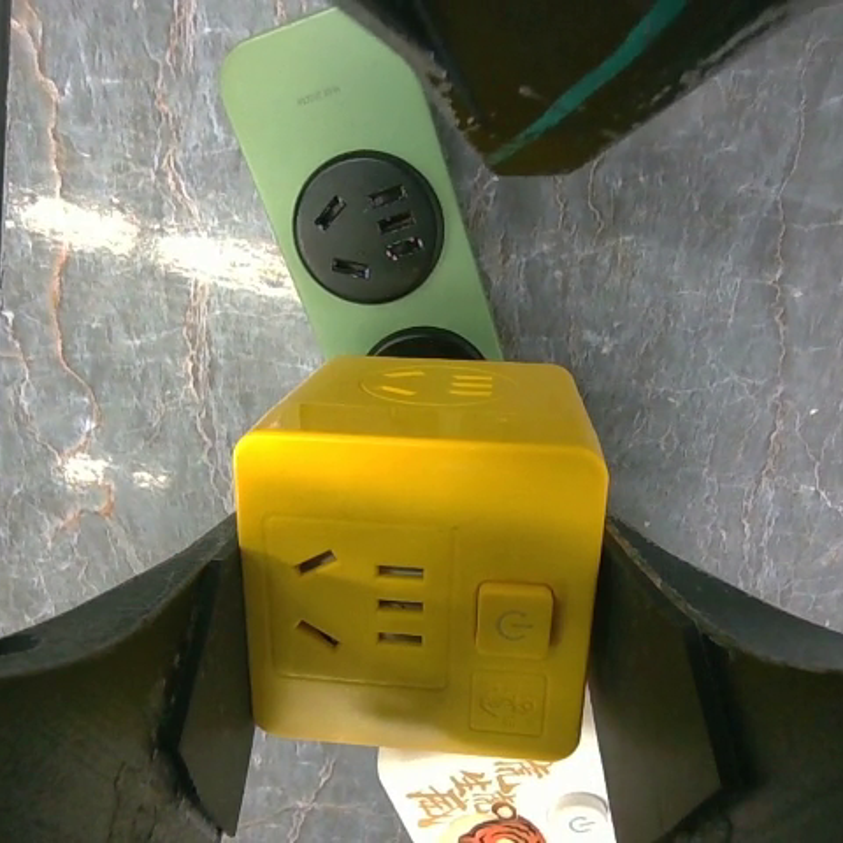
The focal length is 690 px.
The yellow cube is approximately 57 mm in width.
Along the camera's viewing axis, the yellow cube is 105 mm out.
